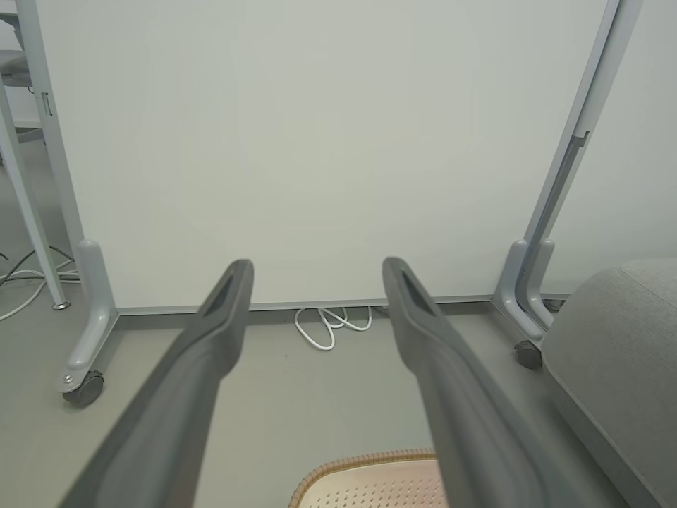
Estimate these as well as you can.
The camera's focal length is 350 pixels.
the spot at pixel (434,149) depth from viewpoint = 0.69 meters.
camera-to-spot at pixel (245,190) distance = 0.66 meters.
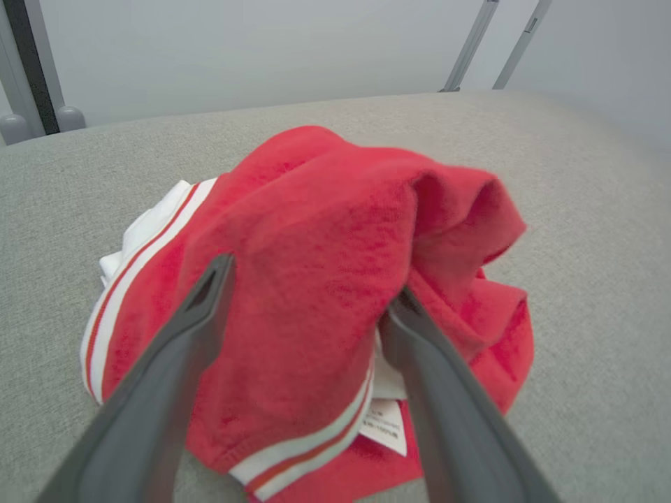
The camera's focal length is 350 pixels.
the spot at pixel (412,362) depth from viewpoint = 0.08 meters.
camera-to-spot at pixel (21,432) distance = 0.14 meters.
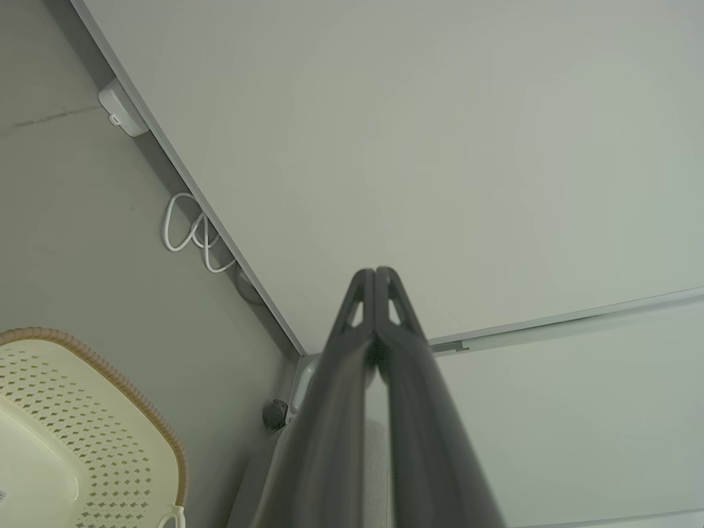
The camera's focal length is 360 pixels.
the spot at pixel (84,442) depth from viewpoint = 0.47 meters.
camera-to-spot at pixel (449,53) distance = 0.55 meters.
